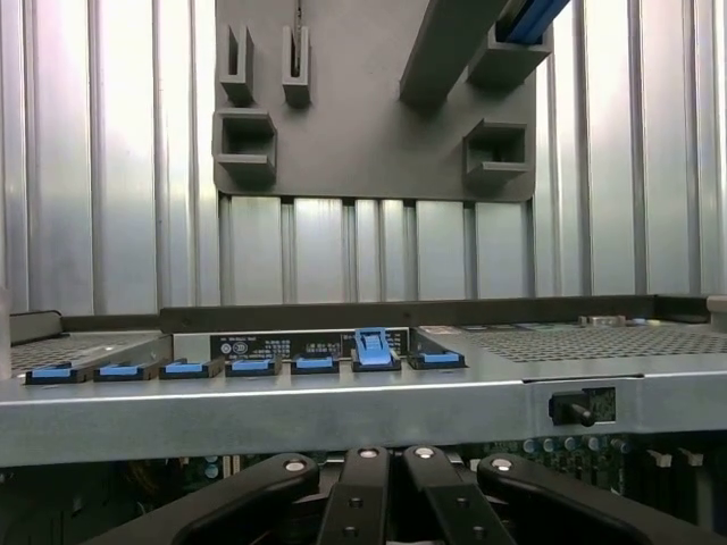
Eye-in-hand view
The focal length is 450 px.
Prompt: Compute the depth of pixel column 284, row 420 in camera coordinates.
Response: 12.0 cm.

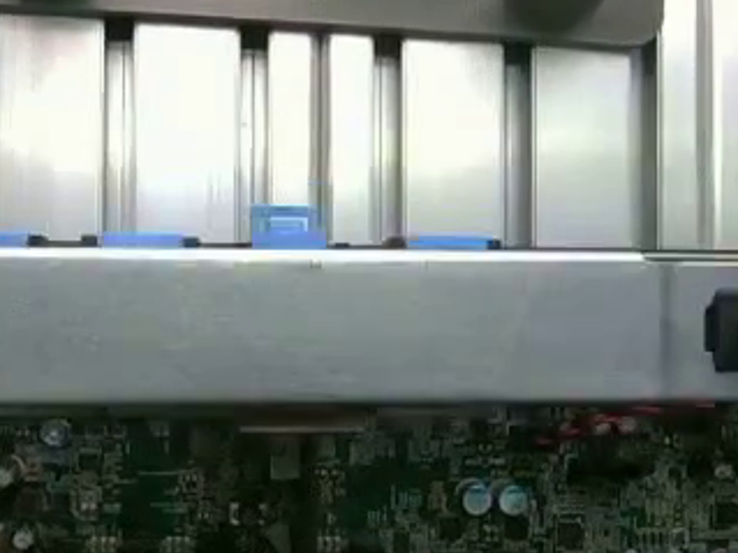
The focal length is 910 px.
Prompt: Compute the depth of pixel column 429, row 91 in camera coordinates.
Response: 28.2 cm.

